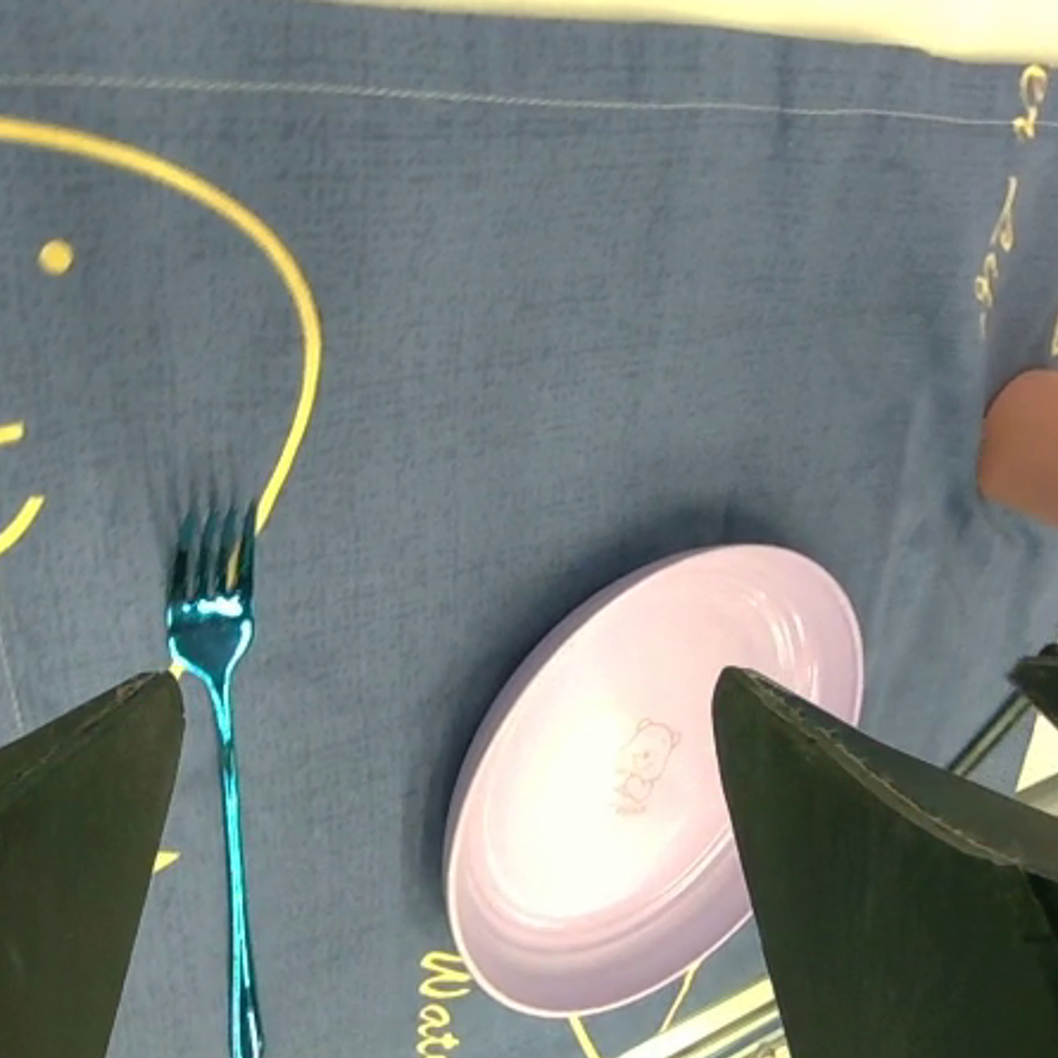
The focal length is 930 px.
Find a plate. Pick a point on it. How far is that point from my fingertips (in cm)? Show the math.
Where the fingertips would meet: pixel (443, 692), depth ≈ 14.9 cm
Plate: pixel (593, 857), depth ≈ 37.1 cm
Forward = object depth - fingertip depth = 37.1 - 14.9 = 22.2 cm
Right of the fingertips ≈ 6.1 cm
Down from the fingertips ≈ 9.5 cm
Straight-line distance = √(forward² + right² + down²) = √(22.2² + 6.1² + 9.5²) = 24.9 cm
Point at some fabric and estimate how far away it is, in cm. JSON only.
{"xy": [633, 296], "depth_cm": 28.1}
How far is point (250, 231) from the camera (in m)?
0.218
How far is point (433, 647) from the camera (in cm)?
29.2
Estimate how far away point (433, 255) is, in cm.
24.3
